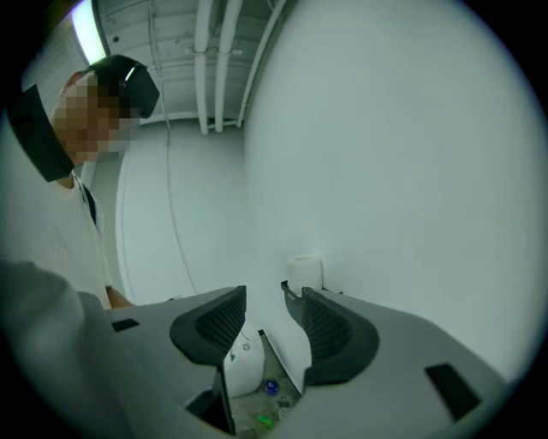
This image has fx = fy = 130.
Tell me the distance from the viewpoint to the surface at (367, 311). No need to be exact. Tell me briefly.
6 centimetres, roughly.

Tell me the distance from the viewpoint to the surface at (173, 139). No need to be exact. Tell me briefly.
86 centimetres, roughly.

Tell me the distance from the viewpoint to the surface at (176, 312). No need to be exact. Tell me briefly.
5 centimetres, roughly.

